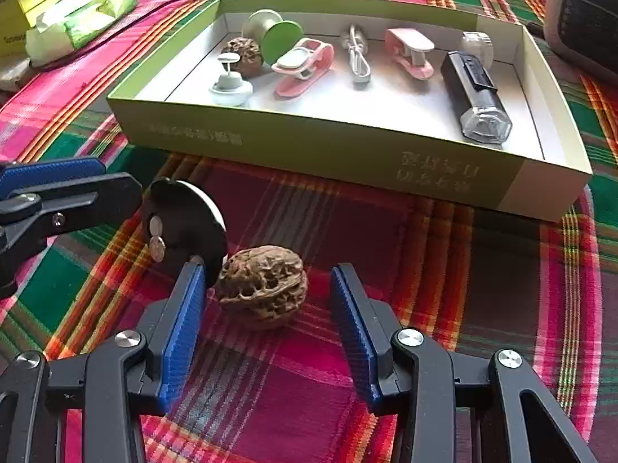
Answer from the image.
Operator: A person stands in front of the camera, facing it. Which of their hands, left or right, is farther from the black disc?
Robot: Left
Operator: If the arm drove the camera straight at either of the loose walnut or the green spool at the same speed, which would leave more time to stop before impact?
Robot: The green spool
